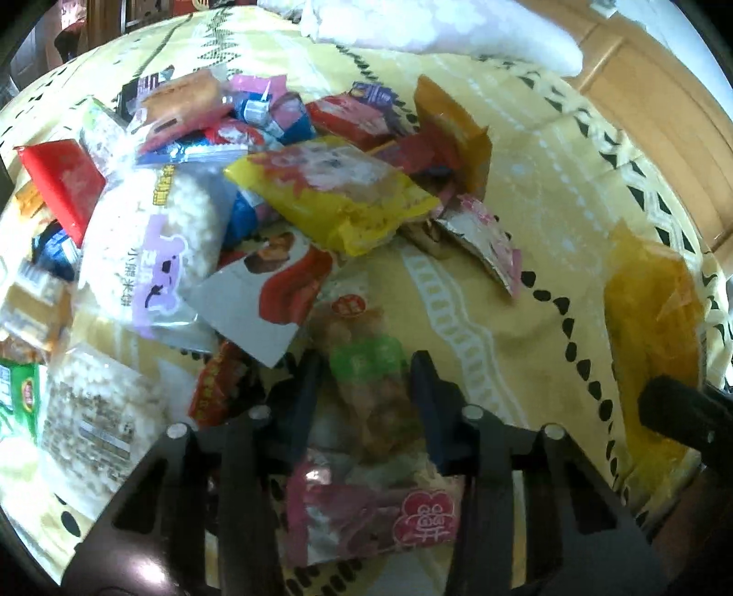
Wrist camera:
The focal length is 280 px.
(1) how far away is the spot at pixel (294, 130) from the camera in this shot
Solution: 5.7 in.
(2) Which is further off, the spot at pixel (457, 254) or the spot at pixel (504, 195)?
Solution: The spot at pixel (504, 195).
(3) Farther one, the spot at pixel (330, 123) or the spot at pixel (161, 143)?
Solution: The spot at pixel (330, 123).
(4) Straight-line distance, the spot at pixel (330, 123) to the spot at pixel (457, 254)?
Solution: 4.9 in.
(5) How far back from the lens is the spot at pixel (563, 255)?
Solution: 8.1 in.
